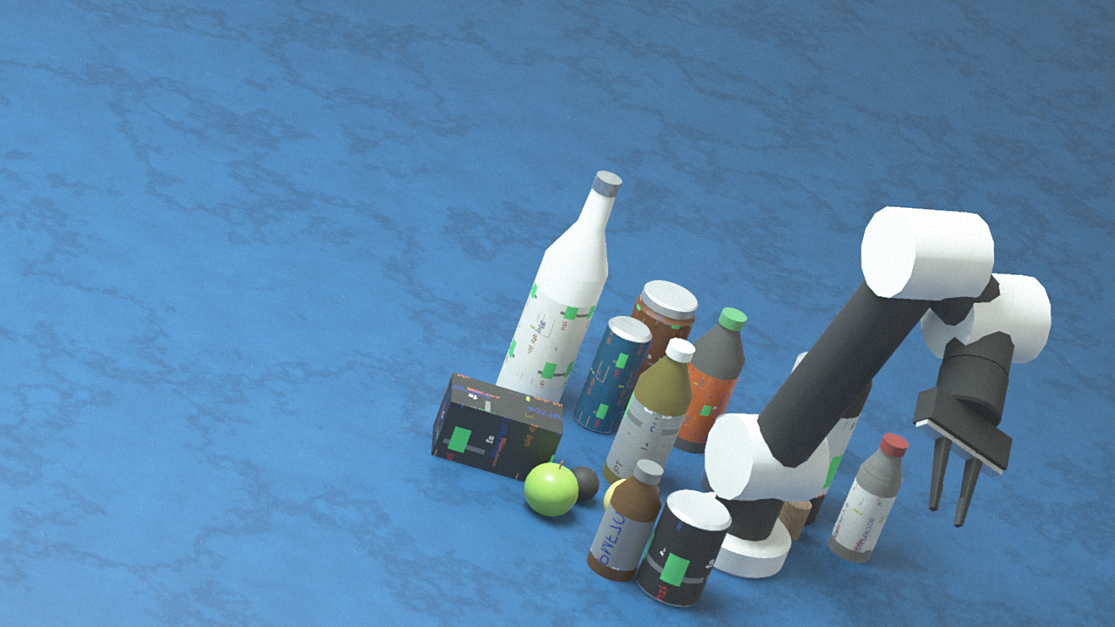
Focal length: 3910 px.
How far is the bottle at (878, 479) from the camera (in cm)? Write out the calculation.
Physical size ≈ 16.0 cm
Edge pixels: (844, 559), (898, 435)
Size in the image = sqrt((898 - 844)^2 + (559 - 435)^2) = 135 px
Distance = focal length * physical size / size in the image = 3910 * 16.0 / 135 = 463.4 cm
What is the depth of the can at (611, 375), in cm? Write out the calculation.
Physical size ≈ 14.2 cm
Edge pixels: (590, 430), (634, 319)
Size in the image = sqrt((634 - 590)^2 + (430 - 319)^2) = 119 px
Distance = focal length * physical size / size in the image = 3910 * 14.2 / 119 = 466.6 cm
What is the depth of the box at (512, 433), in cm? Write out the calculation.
Physical size ≈ 13.7 cm
Edge pixels: (438, 412), (556, 447)
Size in the image = sqrt((556 - 438)^2 + (447 - 412)^2) = 123 px
Distance = focal length * physical size / size in the image = 3910 * 13.7 / 123 = 435.5 cm
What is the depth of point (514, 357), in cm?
450.5
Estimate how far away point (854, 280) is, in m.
5.128
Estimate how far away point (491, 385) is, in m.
4.394
